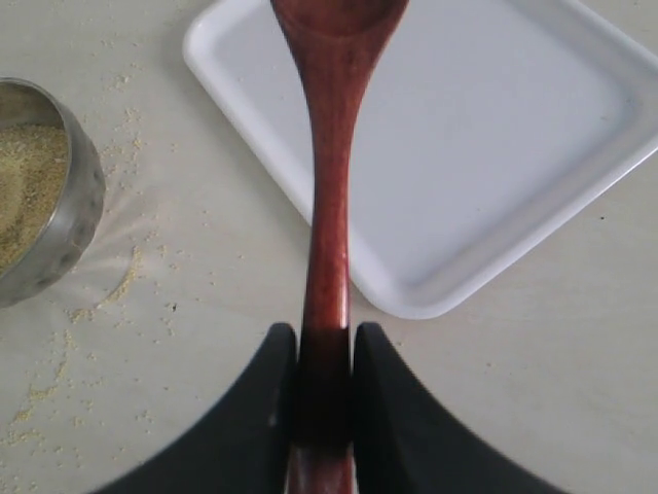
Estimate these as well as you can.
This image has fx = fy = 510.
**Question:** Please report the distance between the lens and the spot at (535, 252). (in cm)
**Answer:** About 26.2 cm

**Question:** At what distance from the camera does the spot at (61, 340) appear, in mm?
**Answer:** About 309 mm

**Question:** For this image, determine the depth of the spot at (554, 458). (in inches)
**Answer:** About 9.0 in

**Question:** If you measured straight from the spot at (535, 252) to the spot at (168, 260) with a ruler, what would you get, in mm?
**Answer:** About 210 mm

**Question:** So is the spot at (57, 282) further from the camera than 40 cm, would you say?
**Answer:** No

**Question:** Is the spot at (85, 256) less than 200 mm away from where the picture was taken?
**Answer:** No

